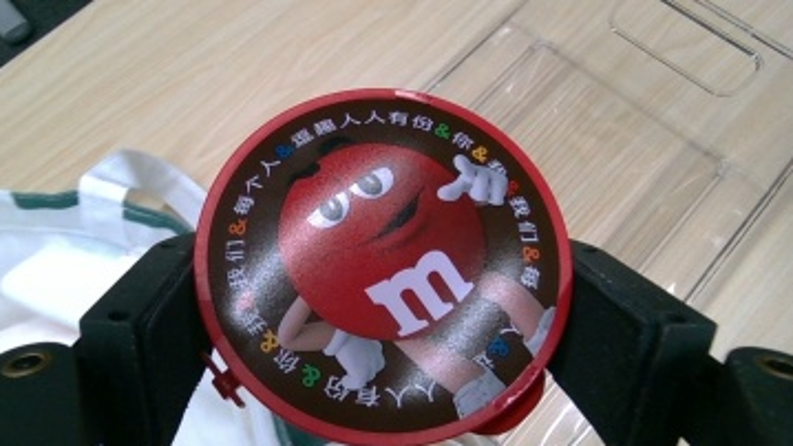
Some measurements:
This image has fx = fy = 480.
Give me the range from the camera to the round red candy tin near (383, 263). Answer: roughly 8.8 centimetres
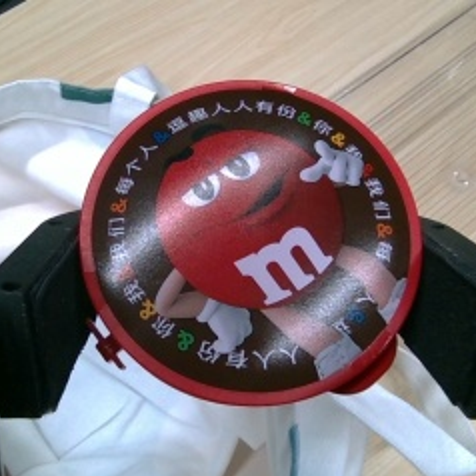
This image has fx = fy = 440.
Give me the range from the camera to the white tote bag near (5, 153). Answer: roughly 29.0 centimetres
